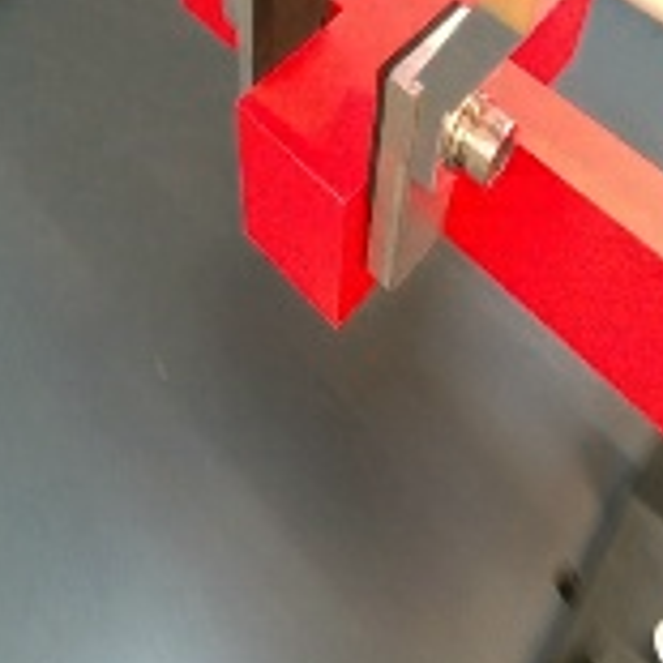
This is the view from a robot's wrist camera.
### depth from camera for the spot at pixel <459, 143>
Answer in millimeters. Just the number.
127

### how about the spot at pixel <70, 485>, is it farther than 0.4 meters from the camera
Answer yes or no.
No

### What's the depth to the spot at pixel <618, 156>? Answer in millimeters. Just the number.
148

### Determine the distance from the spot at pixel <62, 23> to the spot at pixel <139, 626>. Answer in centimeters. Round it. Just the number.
19

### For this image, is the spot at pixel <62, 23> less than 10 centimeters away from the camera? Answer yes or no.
No

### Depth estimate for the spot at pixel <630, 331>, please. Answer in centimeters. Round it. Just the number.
15

